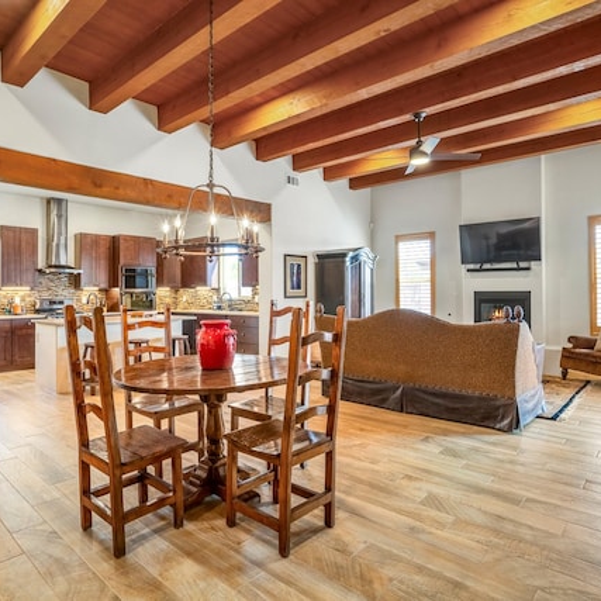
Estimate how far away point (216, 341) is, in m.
2.570
